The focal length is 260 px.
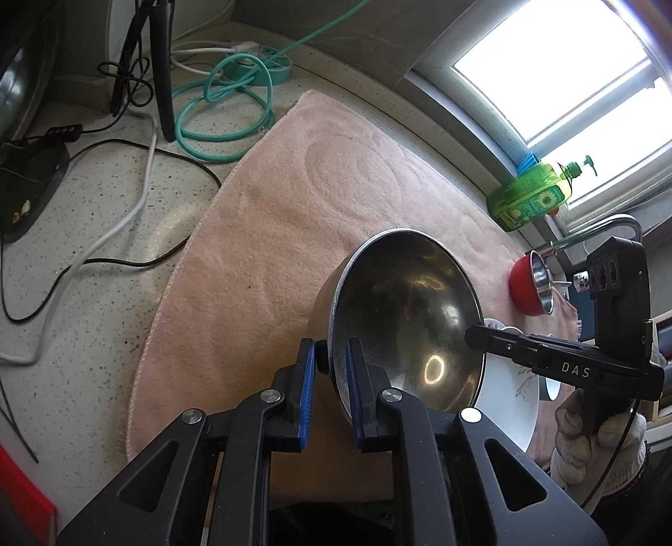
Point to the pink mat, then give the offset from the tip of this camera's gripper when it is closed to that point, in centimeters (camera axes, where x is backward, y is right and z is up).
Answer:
(273,219), offset (-7.3, -4.7, 8.4)

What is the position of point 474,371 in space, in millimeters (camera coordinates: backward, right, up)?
(-169, 111, -71)

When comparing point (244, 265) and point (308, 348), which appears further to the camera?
point (244, 265)

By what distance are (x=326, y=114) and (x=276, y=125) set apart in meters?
0.09

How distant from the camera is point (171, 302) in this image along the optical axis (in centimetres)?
14.6

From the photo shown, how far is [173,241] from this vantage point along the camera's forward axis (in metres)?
0.19

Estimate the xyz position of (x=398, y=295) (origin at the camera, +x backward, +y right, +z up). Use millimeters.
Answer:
(-187, 50, -12)

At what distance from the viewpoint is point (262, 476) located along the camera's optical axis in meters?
0.05

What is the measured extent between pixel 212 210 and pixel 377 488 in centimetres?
27.2

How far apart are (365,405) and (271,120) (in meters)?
0.32

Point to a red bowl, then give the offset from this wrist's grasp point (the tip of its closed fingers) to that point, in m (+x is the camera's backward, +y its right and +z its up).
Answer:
(523,290), offset (-0.187, 0.296, 0.018)

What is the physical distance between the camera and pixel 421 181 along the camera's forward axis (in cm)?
31.9

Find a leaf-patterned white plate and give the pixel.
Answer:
(513, 403)

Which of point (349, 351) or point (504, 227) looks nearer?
point (349, 351)

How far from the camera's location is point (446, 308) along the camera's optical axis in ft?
0.64

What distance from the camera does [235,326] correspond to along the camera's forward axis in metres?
0.17

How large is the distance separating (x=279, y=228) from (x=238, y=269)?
0.05 metres

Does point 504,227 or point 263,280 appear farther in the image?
point 504,227

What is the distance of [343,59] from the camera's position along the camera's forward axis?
341mm

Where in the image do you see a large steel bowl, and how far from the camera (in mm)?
(408, 319), 189 mm

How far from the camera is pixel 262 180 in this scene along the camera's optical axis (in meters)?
0.21
